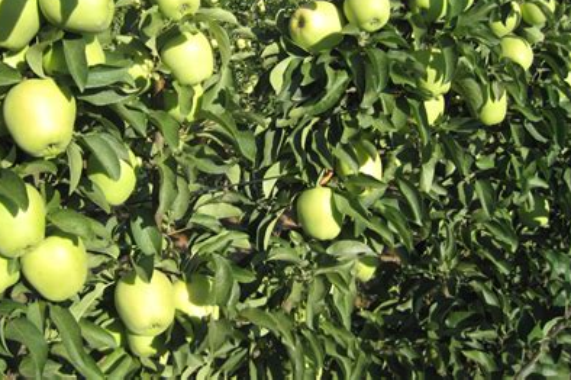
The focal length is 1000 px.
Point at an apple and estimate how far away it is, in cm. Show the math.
Location: (39, 116)
Endpoints: (25, 80), (55, 154)
Size in the image = √((55 - 25)² + (154 - 80)²) = 80 px
Actual size ≈ 7.9 cm
Depth = focal length · actual size / size in the image = 1000 · 7.9 / 80 = 98.8 cm
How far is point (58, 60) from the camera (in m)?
1.01
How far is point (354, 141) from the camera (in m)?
1.26
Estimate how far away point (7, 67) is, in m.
1.00
